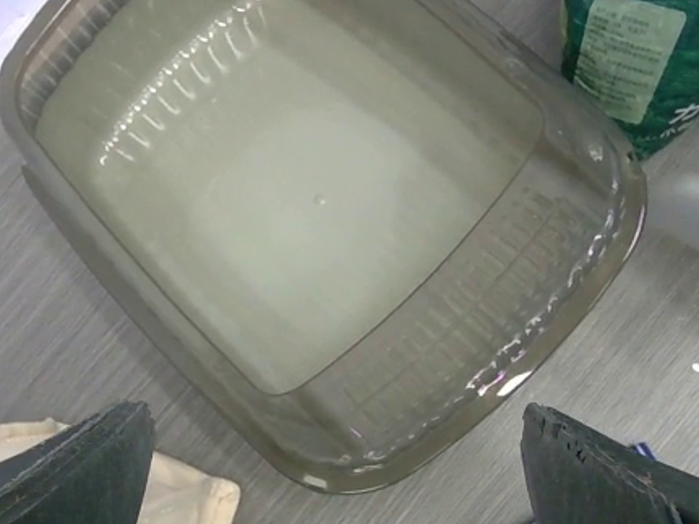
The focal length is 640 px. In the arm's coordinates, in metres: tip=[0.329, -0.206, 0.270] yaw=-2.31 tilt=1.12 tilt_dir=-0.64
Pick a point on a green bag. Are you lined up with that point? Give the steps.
Green bag: at (667, 23)
Going straight down, the gripper lands at: (414, 455)
Offset right in the picture ~ 0.135 m
Offset up in the picture ~ 0.207 m
Picture right, in the arm's axes = (cos(yaw), sin(yaw)) = (cos(-2.31), sin(-2.31)) = (-0.674, -0.739)
Picture up, in the arm's axes = (-sin(yaw), cos(yaw)) = (0.739, -0.674)
Move = offset right * picture right + offset up * picture up = 0.135 * (-0.674, -0.739) + 0.207 * (0.739, -0.674) = (0.062, -0.239) m
Target = tip + move = (0.329, -0.206) + (0.062, -0.239) = (0.391, -0.445) m
Distance to move = sqrt(0.062**2 + (-0.239)**2) = 0.247 m
Lined up (within 0.02 m)? 0.247 >= 0.02, so no
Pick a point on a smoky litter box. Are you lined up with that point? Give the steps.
Smoky litter box: at (343, 197)
Going straight down, the gripper lands at: (414, 455)
Offset right in the picture ~ -0.050 m
Offset up in the picture ~ 0.175 m
Picture right, in the arm's axes = (cos(yaw), sin(yaw)) = (cos(-2.31), sin(-2.31)) = (-0.674, -0.739)
Picture up, in the arm's axes = (-sin(yaw), cos(yaw)) = (0.739, -0.674)
Move = offset right * picture right + offset up * picture up = -0.050 * (-0.674, -0.739) + 0.175 * (0.739, -0.674) = (0.163, -0.081) m
Target = tip + move = (0.329, -0.206) + (0.163, -0.081) = (0.492, -0.287) m
Distance to move = sqrt(0.163**2 + (-0.081)**2) = 0.182 m
Lined up (within 0.02 m)? 0.182 >= 0.02, so no
